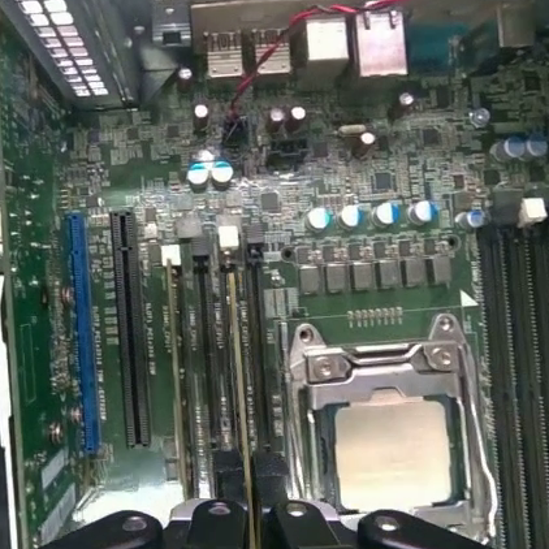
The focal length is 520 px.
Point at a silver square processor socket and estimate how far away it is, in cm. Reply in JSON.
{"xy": [393, 445], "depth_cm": 19.5}
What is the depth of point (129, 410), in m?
0.196
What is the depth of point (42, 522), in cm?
14.1
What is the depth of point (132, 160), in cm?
20.5
